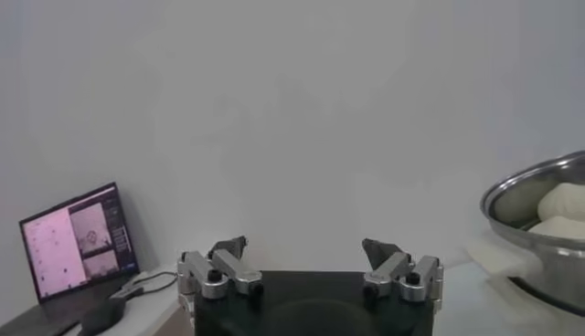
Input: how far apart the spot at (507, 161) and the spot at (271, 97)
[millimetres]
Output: 527 millimetres
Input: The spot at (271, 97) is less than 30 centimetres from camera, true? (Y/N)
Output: N
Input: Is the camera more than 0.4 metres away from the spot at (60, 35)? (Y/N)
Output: Y
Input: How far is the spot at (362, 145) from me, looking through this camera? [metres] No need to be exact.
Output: 0.68 metres
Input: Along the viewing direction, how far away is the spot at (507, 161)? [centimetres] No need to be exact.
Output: 62 centimetres
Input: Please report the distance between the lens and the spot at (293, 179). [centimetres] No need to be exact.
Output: 72 centimetres
